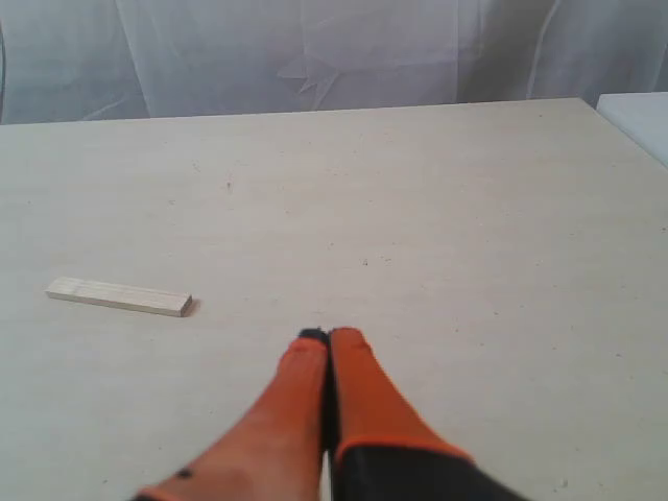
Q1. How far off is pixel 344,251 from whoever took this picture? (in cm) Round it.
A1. About 41 centimetres

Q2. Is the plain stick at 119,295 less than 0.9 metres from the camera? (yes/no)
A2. Yes

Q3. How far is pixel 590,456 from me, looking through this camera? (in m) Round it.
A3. About 0.27 metres

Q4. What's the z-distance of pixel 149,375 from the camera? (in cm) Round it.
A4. About 32 centimetres

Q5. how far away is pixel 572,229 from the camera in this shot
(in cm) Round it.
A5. About 42 centimetres

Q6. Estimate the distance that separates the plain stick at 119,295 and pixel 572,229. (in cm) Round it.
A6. About 35 centimetres

